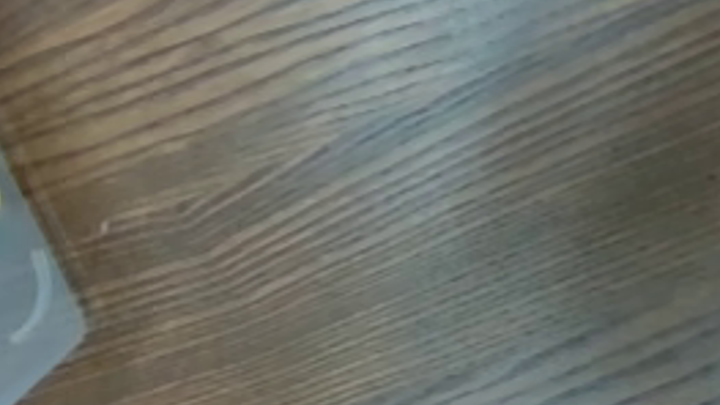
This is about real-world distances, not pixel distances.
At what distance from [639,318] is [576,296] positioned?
0.022m

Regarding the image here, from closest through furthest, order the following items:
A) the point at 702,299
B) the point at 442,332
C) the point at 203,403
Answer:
the point at 702,299 → the point at 442,332 → the point at 203,403

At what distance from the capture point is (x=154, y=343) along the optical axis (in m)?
0.334

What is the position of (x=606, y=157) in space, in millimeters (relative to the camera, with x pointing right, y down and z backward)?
(80, -15, -281)

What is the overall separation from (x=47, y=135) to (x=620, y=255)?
205mm

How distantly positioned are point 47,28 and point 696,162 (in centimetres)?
22.4

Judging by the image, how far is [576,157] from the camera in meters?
0.283

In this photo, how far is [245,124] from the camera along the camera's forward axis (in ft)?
1.004

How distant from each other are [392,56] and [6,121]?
14.4cm

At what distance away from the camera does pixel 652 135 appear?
0.276m

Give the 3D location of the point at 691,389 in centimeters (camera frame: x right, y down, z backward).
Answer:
(11.1, 6.2, -29.2)

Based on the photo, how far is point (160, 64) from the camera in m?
0.308

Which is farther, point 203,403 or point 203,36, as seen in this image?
point 203,403

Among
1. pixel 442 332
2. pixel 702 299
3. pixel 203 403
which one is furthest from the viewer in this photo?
pixel 203 403

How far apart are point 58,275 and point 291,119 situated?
10.7cm

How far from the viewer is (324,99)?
298 mm

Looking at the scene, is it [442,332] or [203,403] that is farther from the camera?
[203,403]

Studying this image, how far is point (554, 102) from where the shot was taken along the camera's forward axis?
0.921 ft

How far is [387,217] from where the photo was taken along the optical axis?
0.991 ft

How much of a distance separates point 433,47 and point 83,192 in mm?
138

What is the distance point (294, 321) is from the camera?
0.319 meters

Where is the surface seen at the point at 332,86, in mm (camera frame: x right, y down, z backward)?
(-8, -39, -296)

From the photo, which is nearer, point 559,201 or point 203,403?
point 559,201
